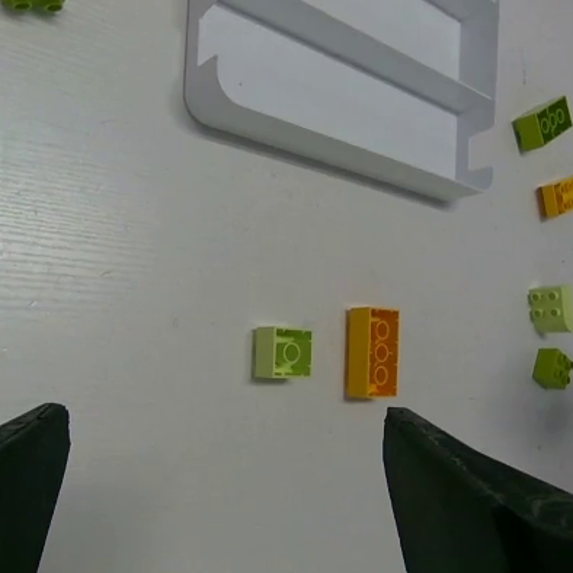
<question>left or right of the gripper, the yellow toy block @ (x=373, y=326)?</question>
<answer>right</answer>
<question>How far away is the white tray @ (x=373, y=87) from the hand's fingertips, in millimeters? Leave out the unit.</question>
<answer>363</answer>
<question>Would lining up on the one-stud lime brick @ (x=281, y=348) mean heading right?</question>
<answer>yes</answer>
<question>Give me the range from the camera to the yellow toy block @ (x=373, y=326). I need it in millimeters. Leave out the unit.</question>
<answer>403</answer>
